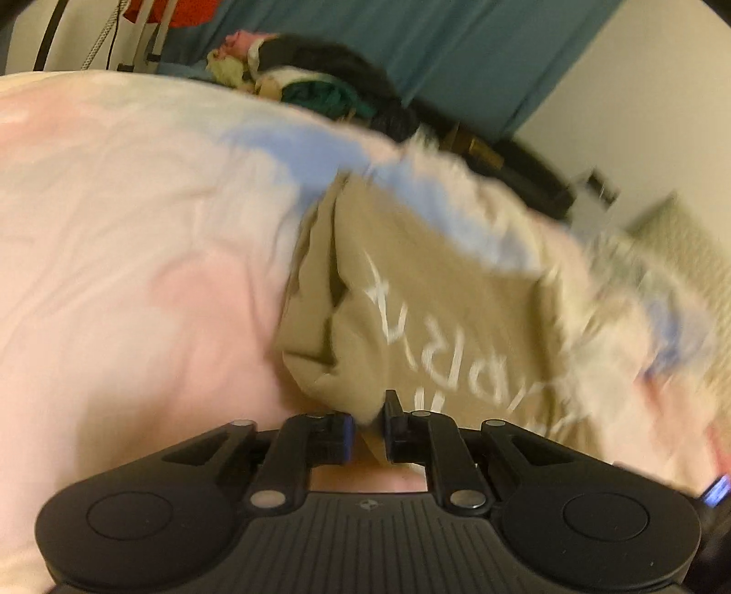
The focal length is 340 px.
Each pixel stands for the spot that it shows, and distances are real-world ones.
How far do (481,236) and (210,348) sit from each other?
0.386 meters

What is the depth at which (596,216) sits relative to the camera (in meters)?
1.321

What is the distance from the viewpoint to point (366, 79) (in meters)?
0.941

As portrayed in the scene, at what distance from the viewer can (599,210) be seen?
1306mm

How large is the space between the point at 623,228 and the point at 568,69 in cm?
99.5

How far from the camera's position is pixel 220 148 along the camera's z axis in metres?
0.309

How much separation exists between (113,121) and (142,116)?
1.56 inches

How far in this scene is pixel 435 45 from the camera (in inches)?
46.59

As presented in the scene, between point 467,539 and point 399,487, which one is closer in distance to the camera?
point 467,539

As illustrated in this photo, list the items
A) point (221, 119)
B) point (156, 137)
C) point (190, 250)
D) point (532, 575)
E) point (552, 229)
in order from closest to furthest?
1. point (532, 575)
2. point (190, 250)
3. point (156, 137)
4. point (221, 119)
5. point (552, 229)

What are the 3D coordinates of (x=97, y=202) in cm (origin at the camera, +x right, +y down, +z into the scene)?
(-22.4, -9.6, 20.3)

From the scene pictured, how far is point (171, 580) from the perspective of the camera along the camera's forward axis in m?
0.036

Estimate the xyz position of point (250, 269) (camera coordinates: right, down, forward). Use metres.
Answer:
(-0.089, -0.037, 0.246)

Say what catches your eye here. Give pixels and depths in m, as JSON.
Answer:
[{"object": "teal curtain", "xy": [457, 46], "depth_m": 1.197}]

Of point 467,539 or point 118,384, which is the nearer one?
point 467,539

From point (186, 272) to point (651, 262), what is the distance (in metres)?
1.009

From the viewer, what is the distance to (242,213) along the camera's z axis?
0.891 feet

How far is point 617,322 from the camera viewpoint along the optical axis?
1.611 feet
